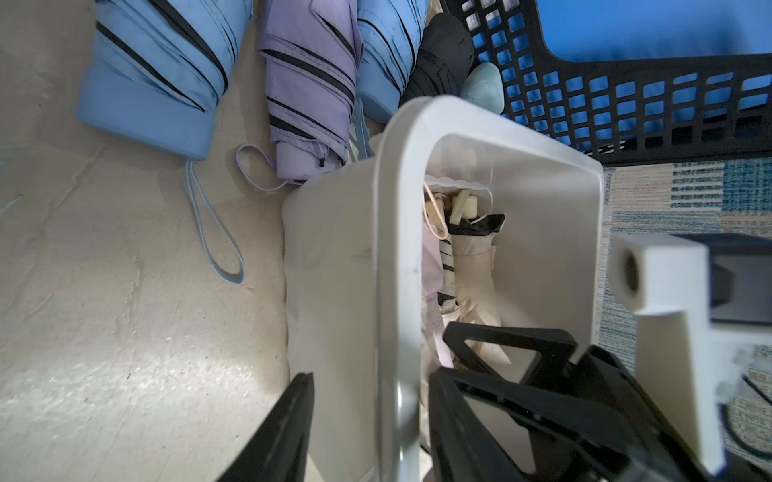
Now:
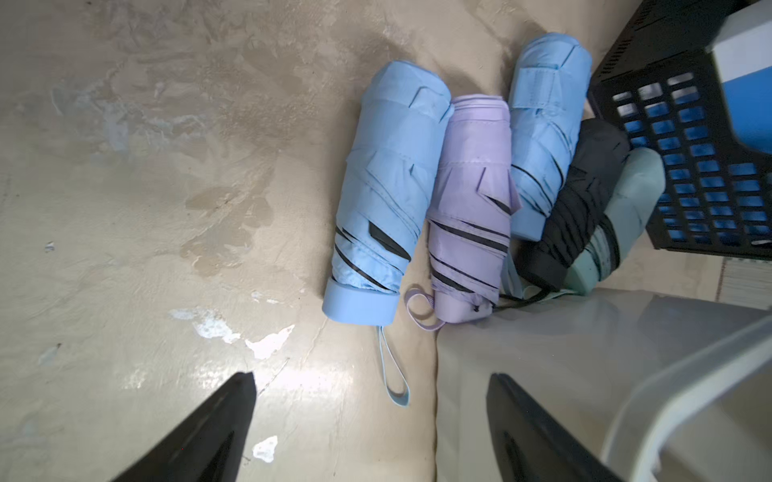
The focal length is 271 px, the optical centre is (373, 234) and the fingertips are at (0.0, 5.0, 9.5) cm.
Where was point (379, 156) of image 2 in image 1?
out of view
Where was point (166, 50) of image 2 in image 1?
out of view
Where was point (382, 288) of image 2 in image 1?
[177, 93]
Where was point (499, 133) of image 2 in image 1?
out of view
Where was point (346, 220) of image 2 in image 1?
out of view
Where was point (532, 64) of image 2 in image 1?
out of view
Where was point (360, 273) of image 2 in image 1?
[133, 57]
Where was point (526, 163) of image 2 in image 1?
[373, 16]
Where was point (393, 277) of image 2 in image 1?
[195, 83]
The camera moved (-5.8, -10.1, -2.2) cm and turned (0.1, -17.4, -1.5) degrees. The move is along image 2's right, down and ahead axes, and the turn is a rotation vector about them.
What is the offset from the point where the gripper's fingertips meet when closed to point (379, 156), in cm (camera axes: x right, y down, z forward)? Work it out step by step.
Same point in image 1: out of view, so can't triangulate
Estimated depth ≈ 16.1 cm
Right of the camera ≈ 0.3 cm
Down from the camera ≈ -4.3 cm
Offset = (right, down, depth) - fingertips = (0.3, -4.3, 16.1) - (0.0, 5.0, 9.5) = (0.3, -9.3, 6.6) cm
Would the fingertips close on that exact spot? no
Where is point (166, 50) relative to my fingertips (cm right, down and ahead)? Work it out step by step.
Same point in image 1: out of view, so can't triangulate
Estimated depth ≈ 14.7 cm
Right of the camera ≈ -11.3 cm
Down from the camera ≈ -9.4 cm
Offset = (right, down, depth) - fingertips = (-11.3, -9.4, 14.7) - (0.0, 5.0, 9.5) = (-11.3, -14.4, 5.2) cm
Would the fingertips close on that exact spot? no
